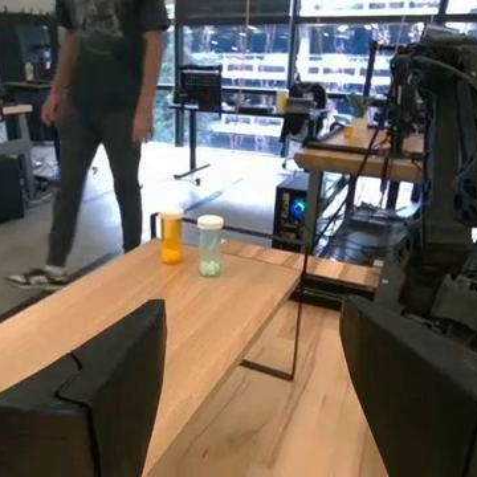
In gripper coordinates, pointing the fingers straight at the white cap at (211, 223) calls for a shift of 14 mm to the left and 74 mm down.
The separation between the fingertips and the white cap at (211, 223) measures 325 mm.
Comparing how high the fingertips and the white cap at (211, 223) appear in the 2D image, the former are lower.
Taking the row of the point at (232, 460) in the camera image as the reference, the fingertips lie above it.
